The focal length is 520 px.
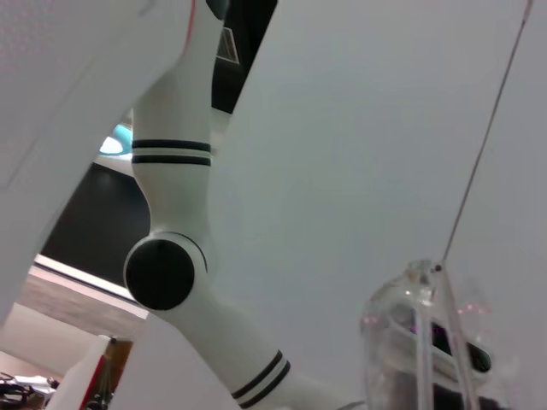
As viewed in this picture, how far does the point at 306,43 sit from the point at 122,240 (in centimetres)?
362.3

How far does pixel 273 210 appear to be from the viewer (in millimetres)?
784

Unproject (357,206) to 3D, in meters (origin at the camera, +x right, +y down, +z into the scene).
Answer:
(0.118, 0.000, 0.774)

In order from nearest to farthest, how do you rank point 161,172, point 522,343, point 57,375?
1. point 161,172
2. point 522,343
3. point 57,375

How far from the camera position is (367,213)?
2.526 ft

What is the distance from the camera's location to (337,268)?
29.67 inches

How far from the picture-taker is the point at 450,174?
770 mm

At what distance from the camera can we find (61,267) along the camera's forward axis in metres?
4.20

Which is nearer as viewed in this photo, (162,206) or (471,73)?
(162,206)

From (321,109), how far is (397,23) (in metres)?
0.18

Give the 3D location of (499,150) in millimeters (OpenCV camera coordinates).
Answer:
(329, -83, 780)

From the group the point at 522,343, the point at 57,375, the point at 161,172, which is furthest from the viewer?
the point at 57,375

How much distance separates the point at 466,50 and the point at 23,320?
3.73 m

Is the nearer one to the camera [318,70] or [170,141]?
[170,141]

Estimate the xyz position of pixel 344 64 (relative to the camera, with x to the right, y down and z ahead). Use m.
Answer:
(0.105, -0.227, 0.827)

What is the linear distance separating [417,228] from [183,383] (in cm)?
40.6

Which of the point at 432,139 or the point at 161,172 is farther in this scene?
the point at 432,139

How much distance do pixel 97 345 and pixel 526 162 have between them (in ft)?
5.26

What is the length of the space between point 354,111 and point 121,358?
1478 millimetres

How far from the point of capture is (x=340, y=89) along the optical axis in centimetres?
82.0

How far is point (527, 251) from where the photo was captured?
74.2 cm

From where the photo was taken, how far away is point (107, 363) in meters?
1.87

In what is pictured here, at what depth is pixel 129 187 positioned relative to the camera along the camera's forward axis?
4266 mm
